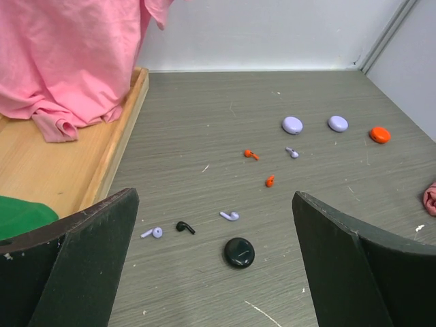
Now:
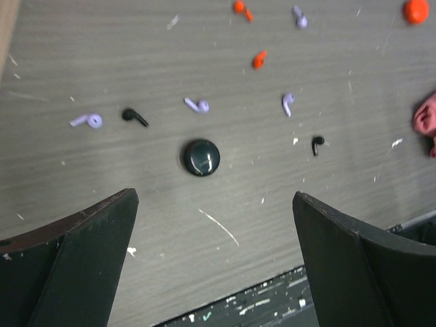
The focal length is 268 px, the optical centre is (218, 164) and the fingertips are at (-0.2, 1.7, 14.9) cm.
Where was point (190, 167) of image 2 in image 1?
[231, 260]
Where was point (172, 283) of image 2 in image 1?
out of view
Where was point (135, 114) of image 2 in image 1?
[185, 224]
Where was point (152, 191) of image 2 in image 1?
[202, 285]
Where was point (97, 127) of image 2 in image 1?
[158, 236]
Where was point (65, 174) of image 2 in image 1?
[135, 274]
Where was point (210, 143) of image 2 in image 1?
[244, 239]
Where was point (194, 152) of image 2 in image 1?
[232, 247]
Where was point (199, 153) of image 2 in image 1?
[236, 247]
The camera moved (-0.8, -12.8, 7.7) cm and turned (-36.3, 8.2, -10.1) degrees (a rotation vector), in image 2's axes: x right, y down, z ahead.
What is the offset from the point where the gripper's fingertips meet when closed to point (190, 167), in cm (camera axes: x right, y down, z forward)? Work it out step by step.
In image 1: (231, 260)
Lens distortion: small
Without the rotation = (231, 260) rotated by (36.3, -8.2, 10.1) degrees = (190, 82)
Parallax in y = 82 − 167 = -85 px
Pixels from centre = 82 − 164 = -82 px
Depth = (focal length × move down − pixels from centre × move ahead) ÷ parallax = (268 × (-12.8) − (-82) × 7.7) ÷ (-85) = (-3430.4 − (-631.4)) ÷ (-85) = -2799 ÷ (-85) = 32.9 cm
Right of the camera = (x − centre x) × depth ÷ focal length = (190 − 218) × 32.9 ÷ 268 = -3.4 cm
Down from the camera = (y − centre y) × depth ÷ focal length = (167 − 164) × 32.9 ÷ 268 = 0.4 cm
Offset = (right, down, depth) − fingertips = (-3.4, 0.4, 32.9) − (-0.2, 1.7, 14.9) = (-3.2, -1.3, 18.0) cm
Would closing now pinch that exact spot? no
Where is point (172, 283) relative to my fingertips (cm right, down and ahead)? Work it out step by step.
In image 1: out of view, so can't triangulate
Depth by eye ≈ 33.7 cm
Right of the camera = (x − centre x) × depth ÷ focal length = (172 − 218) × 33.7 ÷ 268 = -5.8 cm
Down from the camera = (y − centre y) × depth ÷ focal length = (283 − 164) × 33.7 ÷ 268 = 15.0 cm
Offset = (right, down, depth) − fingertips = (-5.8, 15.0, 33.7) − (-0.2, 1.7, 14.9) = (-5.6, 13.3, 18.8) cm
Would closing now pinch that exact spot? no
